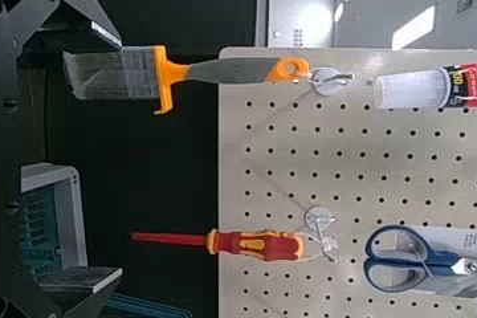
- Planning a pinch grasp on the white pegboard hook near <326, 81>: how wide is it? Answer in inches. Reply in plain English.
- Just about 1.2 inches.
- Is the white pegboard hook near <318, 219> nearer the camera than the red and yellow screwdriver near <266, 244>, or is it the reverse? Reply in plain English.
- The red and yellow screwdriver is closer to the camera.
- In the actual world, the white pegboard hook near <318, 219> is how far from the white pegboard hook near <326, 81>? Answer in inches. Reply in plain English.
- About 6.9 inches apart.
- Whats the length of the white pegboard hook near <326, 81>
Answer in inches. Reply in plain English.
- Best guess, 1.9 inches.
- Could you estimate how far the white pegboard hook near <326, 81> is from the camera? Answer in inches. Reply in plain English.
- I'd estimate 13.7 inches.
